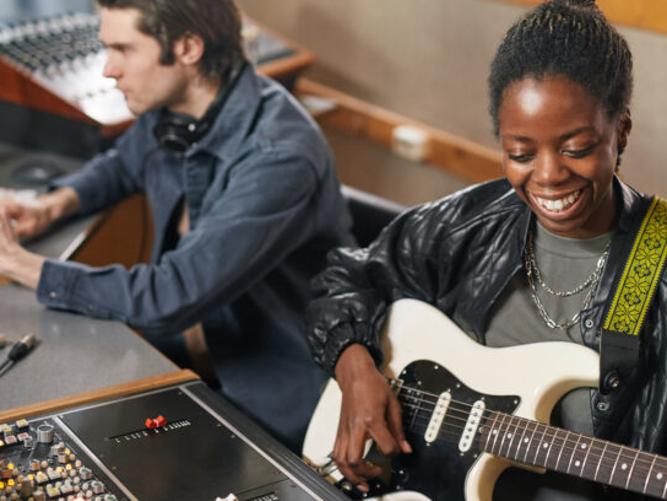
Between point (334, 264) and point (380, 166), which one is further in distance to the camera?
point (380, 166)

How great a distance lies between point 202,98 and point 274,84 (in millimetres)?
161

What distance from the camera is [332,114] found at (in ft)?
11.7

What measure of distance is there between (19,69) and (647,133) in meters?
1.72

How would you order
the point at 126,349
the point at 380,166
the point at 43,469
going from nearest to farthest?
the point at 43,469 < the point at 126,349 < the point at 380,166

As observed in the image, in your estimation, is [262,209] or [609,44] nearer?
[609,44]

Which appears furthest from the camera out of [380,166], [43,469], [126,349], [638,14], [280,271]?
[380,166]

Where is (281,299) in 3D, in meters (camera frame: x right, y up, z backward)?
(-0.11, -0.10, -2.11)

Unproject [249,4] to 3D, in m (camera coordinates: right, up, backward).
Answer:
(-0.34, 1.00, -3.99)

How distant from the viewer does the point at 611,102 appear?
142 centimetres

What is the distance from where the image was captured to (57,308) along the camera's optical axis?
1888 millimetres

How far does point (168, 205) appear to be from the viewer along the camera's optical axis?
7.21 ft

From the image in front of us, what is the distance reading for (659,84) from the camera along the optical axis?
2.56 m

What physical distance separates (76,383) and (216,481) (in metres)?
0.37

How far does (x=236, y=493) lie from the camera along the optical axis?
1358mm

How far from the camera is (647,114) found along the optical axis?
8.58 ft

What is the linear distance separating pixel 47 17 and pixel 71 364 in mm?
1784

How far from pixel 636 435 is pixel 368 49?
235cm

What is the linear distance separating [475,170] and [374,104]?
573 millimetres

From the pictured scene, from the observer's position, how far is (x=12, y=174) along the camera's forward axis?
254 centimetres

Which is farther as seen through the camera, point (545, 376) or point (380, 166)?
point (380, 166)

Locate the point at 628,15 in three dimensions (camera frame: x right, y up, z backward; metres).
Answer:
(0.77, 0.62, -2.55)

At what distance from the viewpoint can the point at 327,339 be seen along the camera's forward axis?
1.73 metres
